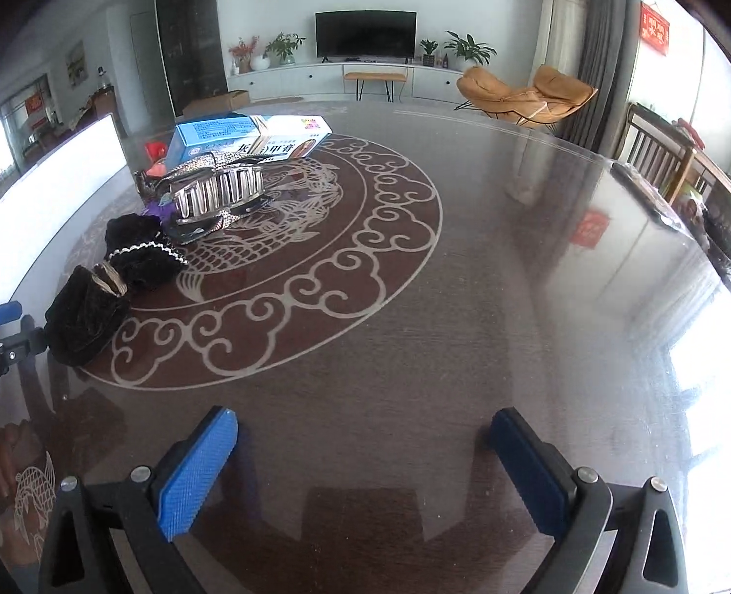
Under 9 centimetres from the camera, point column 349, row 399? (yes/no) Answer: No
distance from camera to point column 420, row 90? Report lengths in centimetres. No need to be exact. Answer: 205
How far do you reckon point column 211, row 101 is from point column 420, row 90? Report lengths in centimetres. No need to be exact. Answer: 183
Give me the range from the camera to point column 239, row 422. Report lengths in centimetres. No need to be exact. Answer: 11
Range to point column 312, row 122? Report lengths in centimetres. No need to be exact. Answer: 23
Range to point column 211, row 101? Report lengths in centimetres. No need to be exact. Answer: 206
